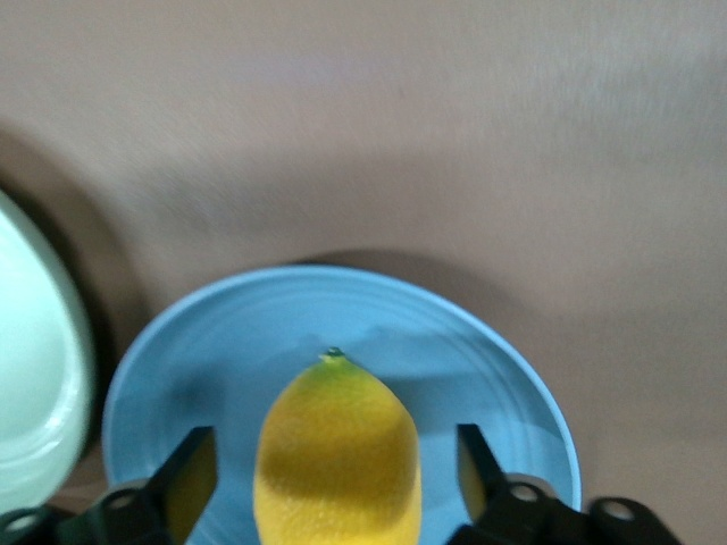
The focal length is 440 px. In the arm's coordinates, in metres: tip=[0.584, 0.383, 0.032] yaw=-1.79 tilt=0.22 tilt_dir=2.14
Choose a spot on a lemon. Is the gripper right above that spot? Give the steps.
Lemon: at (336, 481)
Going straight down, the gripper lands at: (337, 434)
Error right in the picture ≈ 0.005 m
Error up in the picture ≈ -0.002 m
Picture right, in the arm's axes = (cos(yaw), sin(yaw)) = (cos(-1.79), sin(-1.79)) = (-0.217, -0.976)
Picture up, in the arm's axes = (-sin(yaw), cos(yaw)) = (0.976, -0.217)
Move = error right × picture right + error up × picture up = 0.005 × (-0.217, -0.976) + (-0.002) × (0.976, -0.217) = (-0.003, -0.004) m
New position = tip + move = (0.584, 0.383) + (-0.003, -0.004) = (0.581, 0.379) m
Distance to move = √((-0.003)² + (-0.004)²) = 0.005 m
Lined up (within 0.02 m)? 0.005 < 0.02, so yes
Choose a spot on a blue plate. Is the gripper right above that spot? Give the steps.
Blue plate: at (212, 362)
Going straight down, the gripper lands at: (337, 434)
Error right in the picture ≈ -0.060 m
Error up in the picture ≈ 0.013 m
Picture right, in the arm's axes = (cos(yaw), sin(yaw)) = (cos(-1.79), sin(-1.79)) = (-0.217, -0.976)
Picture up, in the arm's axes = (-sin(yaw), cos(yaw)) = (0.976, -0.217)
Move = error right × picture right + error up × picture up = -0.060 × (-0.217, -0.976) + 0.013 × (0.976, -0.217) = (0.026, 0.056) m
New position = tip + move = (0.584, 0.383) + (0.026, 0.056) = (0.610, 0.439) m
Distance to move = √(0.026² + 0.056²) = 0.062 m
Lined up (within 0.02 m)? 0.062 ≥ 0.02, so no
